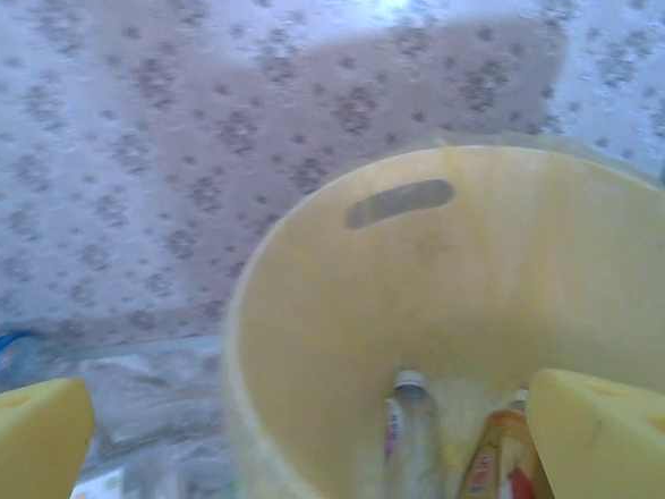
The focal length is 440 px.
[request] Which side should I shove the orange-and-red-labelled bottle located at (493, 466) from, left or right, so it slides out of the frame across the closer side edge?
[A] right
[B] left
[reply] [B]
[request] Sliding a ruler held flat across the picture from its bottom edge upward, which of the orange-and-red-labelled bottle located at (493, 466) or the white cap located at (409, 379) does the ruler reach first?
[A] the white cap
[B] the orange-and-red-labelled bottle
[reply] [B]
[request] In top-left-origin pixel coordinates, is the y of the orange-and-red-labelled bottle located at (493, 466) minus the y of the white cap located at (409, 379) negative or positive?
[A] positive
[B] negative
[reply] [A]
